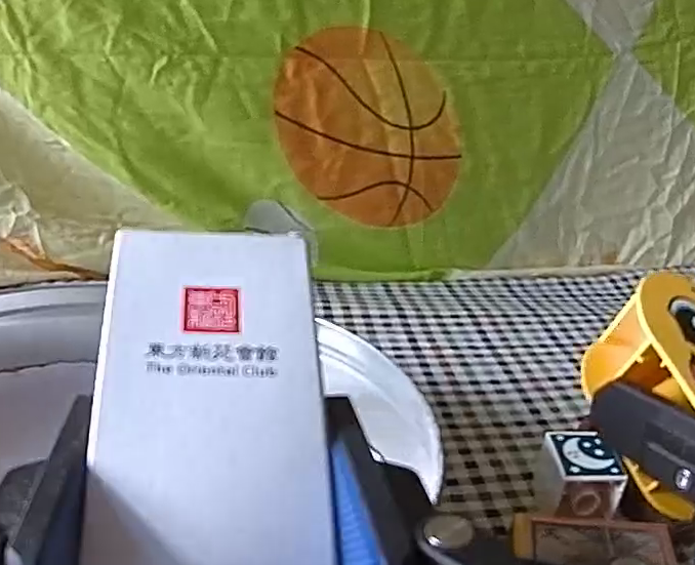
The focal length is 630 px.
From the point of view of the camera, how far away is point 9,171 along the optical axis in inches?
16.90

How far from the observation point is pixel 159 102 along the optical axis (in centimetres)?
42.8

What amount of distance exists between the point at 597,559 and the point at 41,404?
0.27m

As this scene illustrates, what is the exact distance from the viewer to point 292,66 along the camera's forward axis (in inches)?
17.24

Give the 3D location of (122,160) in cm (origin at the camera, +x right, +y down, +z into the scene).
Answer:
(-16.9, -9.3, 44.6)

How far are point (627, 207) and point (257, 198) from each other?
0.35 metres

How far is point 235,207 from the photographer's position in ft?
1.59

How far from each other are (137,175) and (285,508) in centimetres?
40.7

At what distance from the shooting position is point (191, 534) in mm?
89

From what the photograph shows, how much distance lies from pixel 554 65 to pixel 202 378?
0.47 m

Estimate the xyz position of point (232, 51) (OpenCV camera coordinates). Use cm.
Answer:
(-7.9, -16.6, 42.3)

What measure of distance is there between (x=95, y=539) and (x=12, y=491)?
0.59 inches

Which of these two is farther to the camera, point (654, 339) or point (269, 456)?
point (654, 339)

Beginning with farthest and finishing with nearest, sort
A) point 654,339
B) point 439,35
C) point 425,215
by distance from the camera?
point 425,215, point 439,35, point 654,339

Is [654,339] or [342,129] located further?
[342,129]

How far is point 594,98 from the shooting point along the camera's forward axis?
0.51 meters

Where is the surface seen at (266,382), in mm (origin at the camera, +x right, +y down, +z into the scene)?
(-14, 18, 108)

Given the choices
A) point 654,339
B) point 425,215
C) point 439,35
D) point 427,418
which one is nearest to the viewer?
point 654,339

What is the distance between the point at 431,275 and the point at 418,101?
15.4 centimetres

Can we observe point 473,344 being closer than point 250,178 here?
Yes

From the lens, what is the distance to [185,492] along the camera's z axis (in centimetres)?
9.3

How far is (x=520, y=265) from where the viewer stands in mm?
565

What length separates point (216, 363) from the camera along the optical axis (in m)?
0.11
